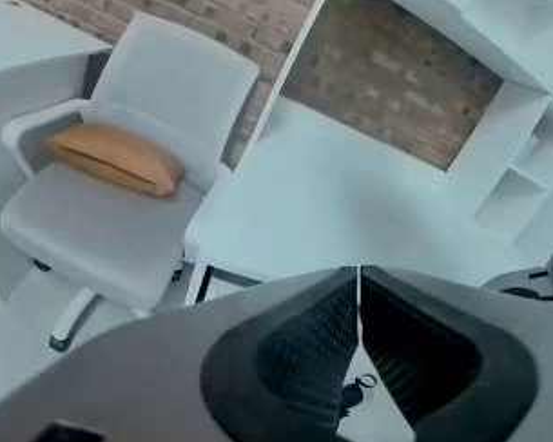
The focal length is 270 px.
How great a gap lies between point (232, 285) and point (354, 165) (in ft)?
1.614

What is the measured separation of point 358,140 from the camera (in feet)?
2.722

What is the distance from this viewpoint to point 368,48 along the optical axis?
2.351ft

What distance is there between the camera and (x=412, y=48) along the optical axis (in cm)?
69.4

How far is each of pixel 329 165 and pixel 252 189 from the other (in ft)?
0.910

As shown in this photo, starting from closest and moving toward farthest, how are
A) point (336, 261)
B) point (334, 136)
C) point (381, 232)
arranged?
1. point (336, 261)
2. point (381, 232)
3. point (334, 136)

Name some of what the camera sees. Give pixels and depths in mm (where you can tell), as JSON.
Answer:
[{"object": "white chair", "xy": [97, 212]}, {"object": "orange cushion", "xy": [115, 158], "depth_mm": 736}]

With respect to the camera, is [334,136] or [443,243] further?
[334,136]

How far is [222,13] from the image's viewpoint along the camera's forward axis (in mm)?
704

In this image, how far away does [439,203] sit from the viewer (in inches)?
32.08

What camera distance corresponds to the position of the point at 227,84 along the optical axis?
0.775 metres

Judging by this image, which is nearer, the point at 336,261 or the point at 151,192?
the point at 336,261

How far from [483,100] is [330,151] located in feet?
2.167

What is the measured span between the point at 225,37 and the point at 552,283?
951 millimetres

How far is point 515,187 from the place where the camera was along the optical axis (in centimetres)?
79.8

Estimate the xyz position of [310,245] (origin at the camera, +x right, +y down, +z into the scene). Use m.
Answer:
(0.055, 0.041, 0.464)

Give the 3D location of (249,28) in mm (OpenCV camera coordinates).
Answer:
(-117, -581, 724)

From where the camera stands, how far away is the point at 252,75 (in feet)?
2.506
